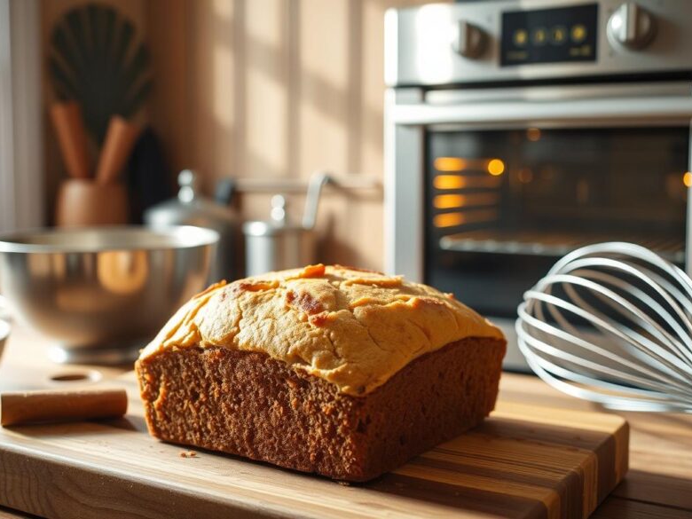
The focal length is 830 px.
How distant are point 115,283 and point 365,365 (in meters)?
0.55

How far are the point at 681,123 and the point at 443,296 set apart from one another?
552 mm

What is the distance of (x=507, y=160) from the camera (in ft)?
4.20

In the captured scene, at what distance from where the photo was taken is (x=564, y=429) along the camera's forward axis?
741 mm

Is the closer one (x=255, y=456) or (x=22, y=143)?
(x=255, y=456)

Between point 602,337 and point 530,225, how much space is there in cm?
21

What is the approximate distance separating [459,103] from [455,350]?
2.11 ft

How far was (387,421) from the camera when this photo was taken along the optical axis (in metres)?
0.64

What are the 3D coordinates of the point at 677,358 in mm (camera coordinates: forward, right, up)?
(825, 330, -99)

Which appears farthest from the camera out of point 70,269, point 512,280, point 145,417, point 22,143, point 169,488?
point 22,143

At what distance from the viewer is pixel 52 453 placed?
675 millimetres

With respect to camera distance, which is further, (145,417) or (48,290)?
(48,290)

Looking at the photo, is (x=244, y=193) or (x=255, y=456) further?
(x=244, y=193)

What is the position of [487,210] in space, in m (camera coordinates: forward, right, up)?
(1.33, 0.23, 0.08)

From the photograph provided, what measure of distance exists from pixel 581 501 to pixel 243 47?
5.00ft

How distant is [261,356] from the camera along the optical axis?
25.8 inches

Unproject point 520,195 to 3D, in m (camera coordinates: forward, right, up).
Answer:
(1.29, 0.27, 0.10)

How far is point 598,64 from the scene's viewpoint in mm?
1169

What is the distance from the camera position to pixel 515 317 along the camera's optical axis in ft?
4.22

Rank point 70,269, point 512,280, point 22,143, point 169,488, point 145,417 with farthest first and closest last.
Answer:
point 22,143 → point 512,280 → point 70,269 → point 145,417 → point 169,488

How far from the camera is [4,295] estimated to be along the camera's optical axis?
3.62 ft

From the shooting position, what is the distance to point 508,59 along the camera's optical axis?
123 centimetres

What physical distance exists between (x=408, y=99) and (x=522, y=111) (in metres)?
0.20
